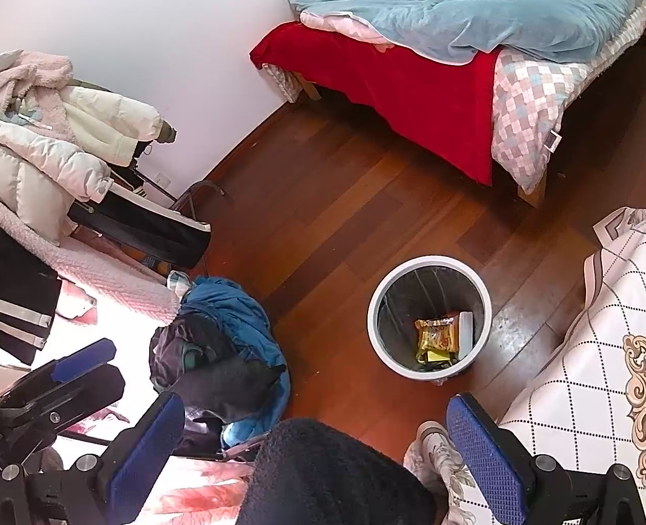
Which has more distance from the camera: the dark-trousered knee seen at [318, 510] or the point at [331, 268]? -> The point at [331, 268].
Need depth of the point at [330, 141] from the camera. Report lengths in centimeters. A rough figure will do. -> 145 cm.
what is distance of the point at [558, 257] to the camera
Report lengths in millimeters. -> 737 mm.
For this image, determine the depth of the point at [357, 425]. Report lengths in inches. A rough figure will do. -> 31 in.
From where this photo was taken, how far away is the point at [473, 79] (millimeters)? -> 614 mm.
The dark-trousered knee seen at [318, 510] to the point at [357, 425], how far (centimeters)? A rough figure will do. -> 50 cm.
